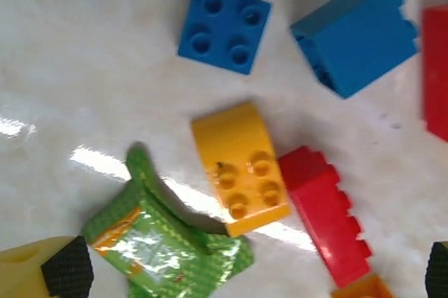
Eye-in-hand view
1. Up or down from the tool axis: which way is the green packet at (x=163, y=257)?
down
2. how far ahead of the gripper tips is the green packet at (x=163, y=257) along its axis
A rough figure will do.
7 centimetres
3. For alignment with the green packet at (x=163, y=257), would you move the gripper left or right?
left
